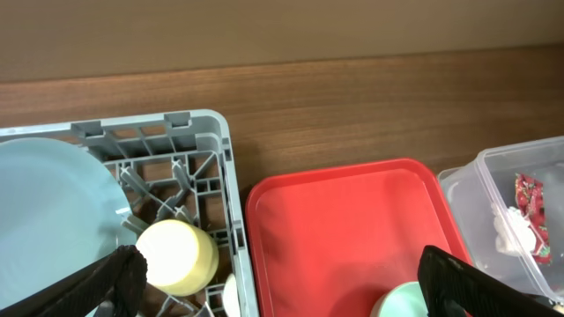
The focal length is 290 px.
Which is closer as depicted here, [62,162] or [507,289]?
[507,289]

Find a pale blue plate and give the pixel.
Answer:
(44,219)

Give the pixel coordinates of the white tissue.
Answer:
[519,232]

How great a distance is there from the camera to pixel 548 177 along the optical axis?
1.621ft

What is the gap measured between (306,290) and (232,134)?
0.797 ft

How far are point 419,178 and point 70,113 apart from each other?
0.54 meters

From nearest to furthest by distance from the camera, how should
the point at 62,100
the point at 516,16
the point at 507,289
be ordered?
the point at 507,289
the point at 62,100
the point at 516,16

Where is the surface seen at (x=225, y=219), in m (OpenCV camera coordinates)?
(-0.077, 0.080, 0.380)

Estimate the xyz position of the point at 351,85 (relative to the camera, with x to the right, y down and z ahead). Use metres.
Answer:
(0.122, -0.131, 0.511)

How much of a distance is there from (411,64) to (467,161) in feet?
0.69

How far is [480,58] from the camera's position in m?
0.59

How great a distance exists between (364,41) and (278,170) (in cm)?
28.1

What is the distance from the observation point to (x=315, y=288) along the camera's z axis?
36.6cm

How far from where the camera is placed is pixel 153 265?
244mm

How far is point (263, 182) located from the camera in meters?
0.40

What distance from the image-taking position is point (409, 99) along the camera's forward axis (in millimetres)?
519

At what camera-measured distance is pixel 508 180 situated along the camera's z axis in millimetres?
469

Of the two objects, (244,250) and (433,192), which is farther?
(433,192)

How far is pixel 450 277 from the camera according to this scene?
0.08 metres
